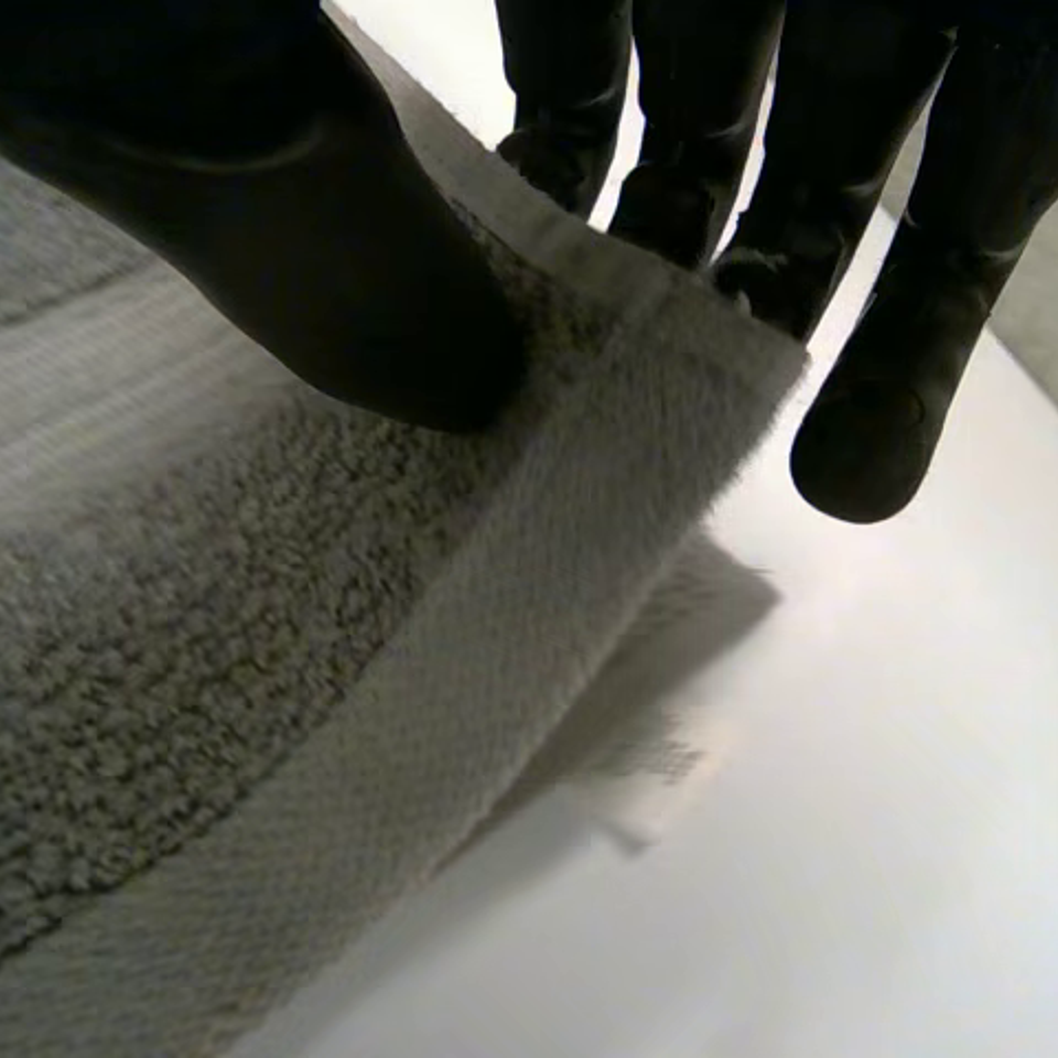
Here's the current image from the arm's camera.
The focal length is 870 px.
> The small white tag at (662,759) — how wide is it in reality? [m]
0.025 m
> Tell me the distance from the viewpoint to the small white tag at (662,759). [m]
0.213 m
